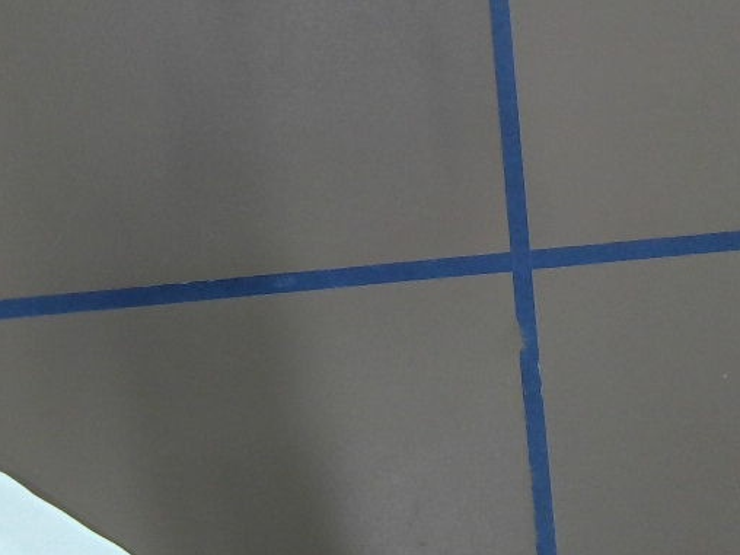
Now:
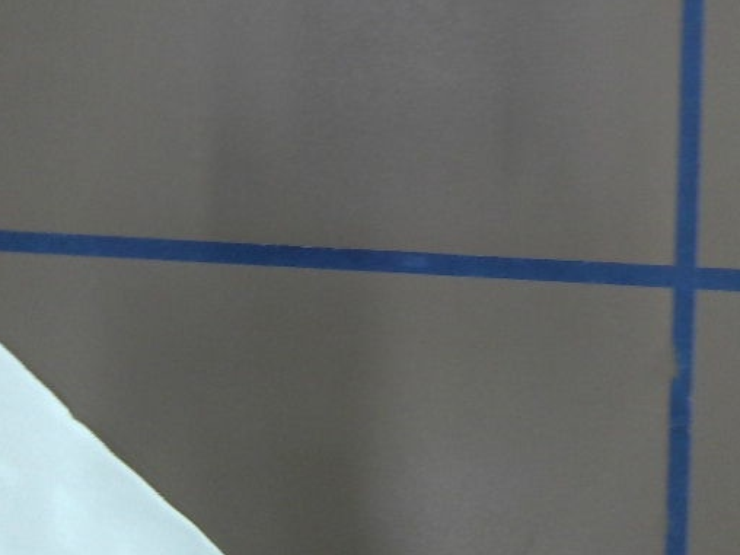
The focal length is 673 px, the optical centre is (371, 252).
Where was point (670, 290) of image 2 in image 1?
[510, 274]
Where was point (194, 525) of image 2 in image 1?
[120, 545]
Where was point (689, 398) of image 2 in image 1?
[539, 365]
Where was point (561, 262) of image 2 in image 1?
[412, 264]
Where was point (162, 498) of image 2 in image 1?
[87, 527]
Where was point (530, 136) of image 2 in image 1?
[370, 156]
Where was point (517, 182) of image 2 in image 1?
[365, 198]
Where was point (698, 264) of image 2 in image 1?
[530, 247]
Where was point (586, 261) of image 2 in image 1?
[434, 259]
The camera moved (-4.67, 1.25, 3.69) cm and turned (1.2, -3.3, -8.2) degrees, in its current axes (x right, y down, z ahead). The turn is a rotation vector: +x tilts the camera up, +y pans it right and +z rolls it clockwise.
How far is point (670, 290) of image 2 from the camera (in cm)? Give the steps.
Same point in image 1: (510, 274)
Lens distortion: small
Corrected for the turn = (510, 274) rotated by (-1.2, 3.3, 8.2) degrees = (545, 311)
Shift in x = 545 - 670 = -125 px
Pixels from centre = 545 - 371 = 174 px
Depth = (focal length * move right - pixels from centre * move ahead) / shift = (673 * (-4.67) - 174 * 3.69) / (-125) = (-3142.91 - 642.06) / (-125) = -3784.97 / (-125) = 30.3 cm
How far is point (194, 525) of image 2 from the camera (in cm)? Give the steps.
Same point in image 1: (120, 545)
Lens distortion: small
Corrected for the turn = (120, 545) rotated by (-1.2, 3.3, 8.2) degrees = (122, 520)
Shift in x = 122 - 194 = -72 px
Pixels from centre = 122 - 371 = -249 px
Depth = (focal length * move right - pixels from centre * move ahead) / shift = (673 * (-4.67) - (-249) * 3.69) / (-72) = (-3142.91 - (-918.81)) / (-72) = -2224.1 / (-72) = 30.9 cm
